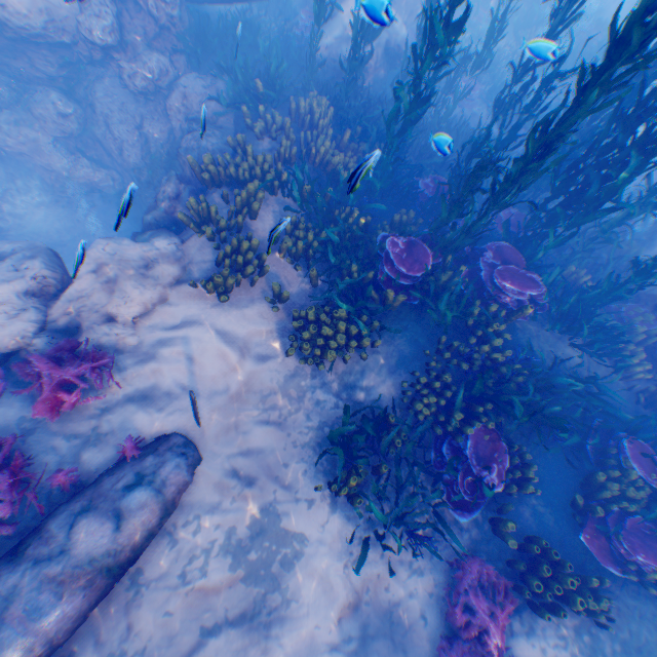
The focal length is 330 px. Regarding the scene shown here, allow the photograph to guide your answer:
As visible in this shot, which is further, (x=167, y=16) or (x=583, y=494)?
(x=167, y=16)

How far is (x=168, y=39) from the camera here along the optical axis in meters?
10.3

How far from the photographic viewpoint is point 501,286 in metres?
6.88

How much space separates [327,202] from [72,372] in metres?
6.16

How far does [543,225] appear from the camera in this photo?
292 inches

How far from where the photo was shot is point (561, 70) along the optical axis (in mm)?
15031

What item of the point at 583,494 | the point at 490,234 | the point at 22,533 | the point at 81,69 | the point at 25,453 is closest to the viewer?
the point at 22,533

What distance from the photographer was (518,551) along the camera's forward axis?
598cm

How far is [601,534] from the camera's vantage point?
5.85 meters

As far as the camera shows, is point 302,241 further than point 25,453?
Yes

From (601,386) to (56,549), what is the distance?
960 cm

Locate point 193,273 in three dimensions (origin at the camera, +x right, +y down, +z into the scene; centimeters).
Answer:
(-272, -111, 662)

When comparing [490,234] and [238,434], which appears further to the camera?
[490,234]

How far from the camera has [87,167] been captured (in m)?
12.0

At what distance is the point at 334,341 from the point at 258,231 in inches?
124

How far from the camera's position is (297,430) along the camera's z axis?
6.36 metres

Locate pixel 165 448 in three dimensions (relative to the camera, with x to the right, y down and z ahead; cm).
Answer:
(-264, 194, 534)

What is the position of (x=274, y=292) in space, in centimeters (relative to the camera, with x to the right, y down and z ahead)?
(-111, -75, 675)

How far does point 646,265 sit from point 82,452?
415 inches

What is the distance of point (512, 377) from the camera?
260 inches

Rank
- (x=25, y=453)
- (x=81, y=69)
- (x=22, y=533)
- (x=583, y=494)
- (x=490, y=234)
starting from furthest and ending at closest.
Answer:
(x=81, y=69) > (x=490, y=234) > (x=583, y=494) > (x=25, y=453) > (x=22, y=533)

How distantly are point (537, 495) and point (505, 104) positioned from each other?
8.95 meters

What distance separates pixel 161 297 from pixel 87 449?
111 inches
